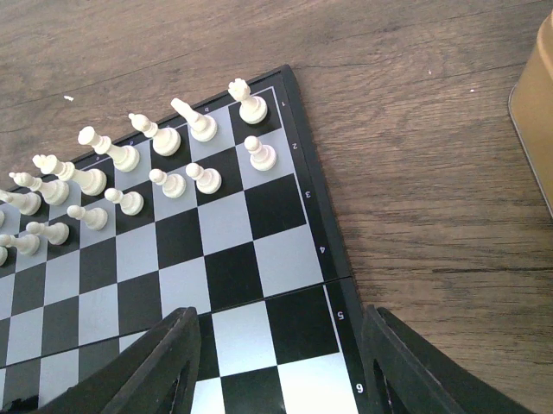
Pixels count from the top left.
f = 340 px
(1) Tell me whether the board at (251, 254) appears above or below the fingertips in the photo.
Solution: In the photo, the board at (251, 254) is above the fingertips.
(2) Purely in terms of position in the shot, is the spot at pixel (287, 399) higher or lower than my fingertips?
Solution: In the shot, the spot at pixel (287, 399) appears lower than the fingertips.
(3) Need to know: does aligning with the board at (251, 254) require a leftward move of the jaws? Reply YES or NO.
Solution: YES
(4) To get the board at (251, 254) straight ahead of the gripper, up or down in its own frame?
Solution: Move down.
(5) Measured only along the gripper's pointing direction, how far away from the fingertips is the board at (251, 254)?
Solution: 8.5 centimeters from the fingertips.
